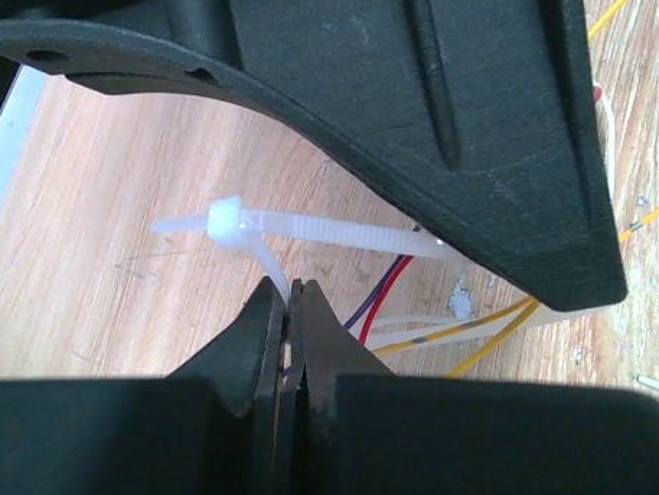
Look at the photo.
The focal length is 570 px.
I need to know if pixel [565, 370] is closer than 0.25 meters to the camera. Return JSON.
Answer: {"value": true}
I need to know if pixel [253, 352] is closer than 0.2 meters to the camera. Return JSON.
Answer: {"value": true}
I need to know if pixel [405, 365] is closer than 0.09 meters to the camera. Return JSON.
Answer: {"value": false}
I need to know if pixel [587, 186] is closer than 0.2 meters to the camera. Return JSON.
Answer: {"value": true}
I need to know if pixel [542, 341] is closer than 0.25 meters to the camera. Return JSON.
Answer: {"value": true}
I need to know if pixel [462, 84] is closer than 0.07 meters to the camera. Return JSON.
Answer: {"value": false}
